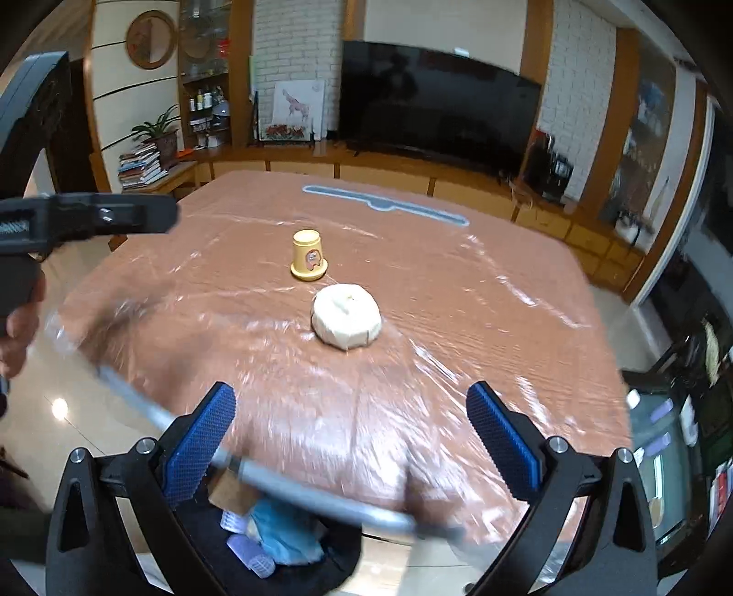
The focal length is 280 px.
the point at (313,110) farther than the point at (191,237) by (centimeters) = 133.1
camera range to the point at (544,422) (centimeters) = 17.9
measured depth of the point at (512,197) (centimeters) = 141.8
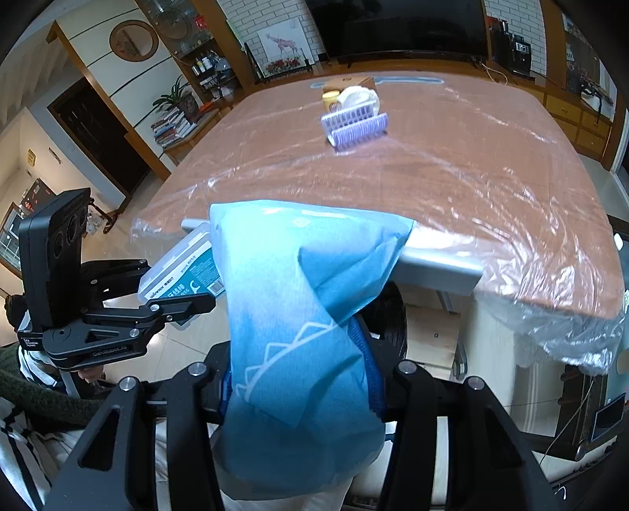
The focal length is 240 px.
the point at (203,247) farther than the point at (161,387) by (centimeters) = 9.5
camera range to the point at (167,362) (centimeters) = 115.1
measured depth of the point at (350,408) (centimeters) = 6.9
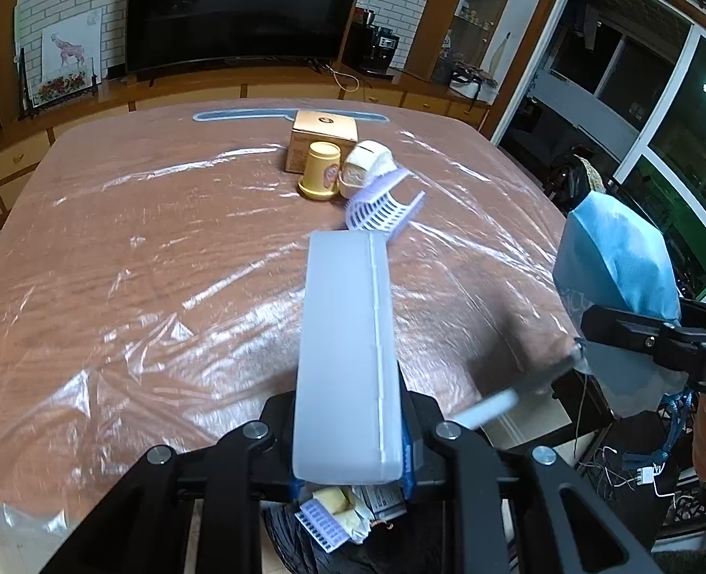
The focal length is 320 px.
the point at (347,39) farther than the point at (415,316) by (centimeters) = 136.9
camera range to the point at (486,271) (centimeters) = 24.9
measured depth of the point at (426,163) (centimeters) = 34.1
